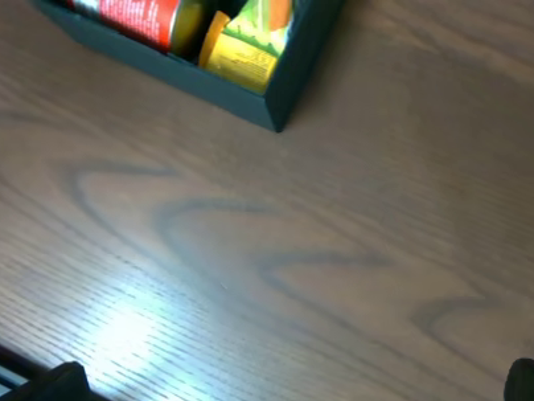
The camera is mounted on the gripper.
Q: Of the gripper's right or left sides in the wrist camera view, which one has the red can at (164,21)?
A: left
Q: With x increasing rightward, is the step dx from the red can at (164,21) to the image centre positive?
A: yes
